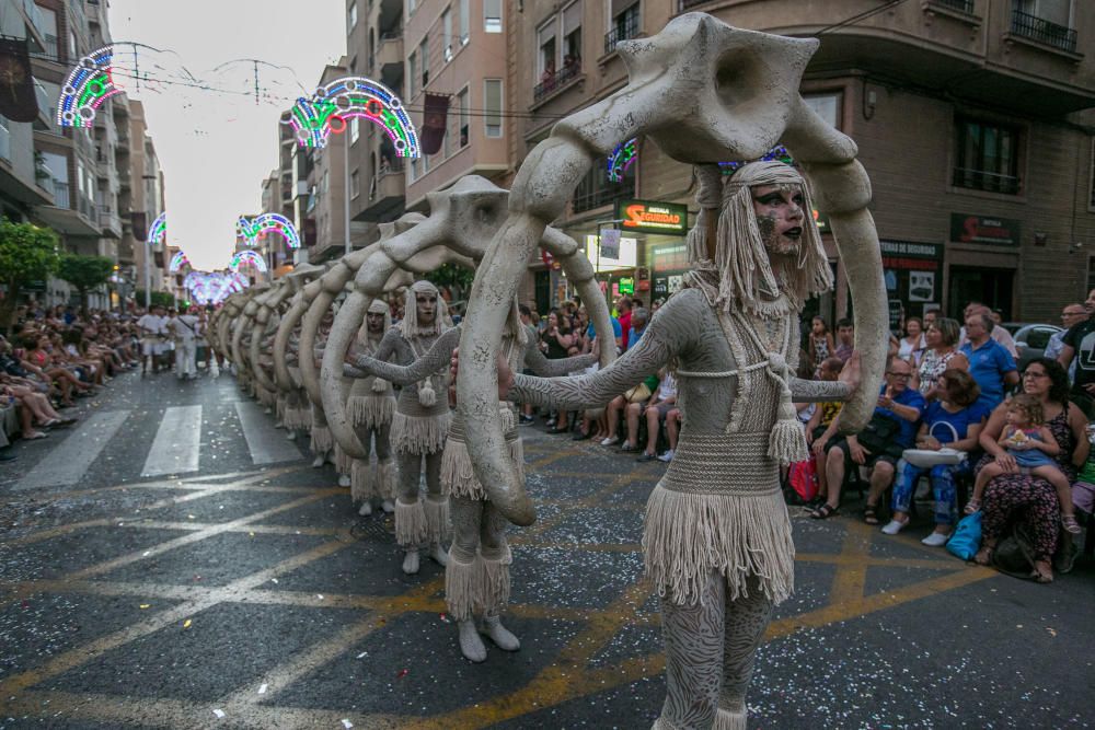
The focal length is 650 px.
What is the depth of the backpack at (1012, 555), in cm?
462.1
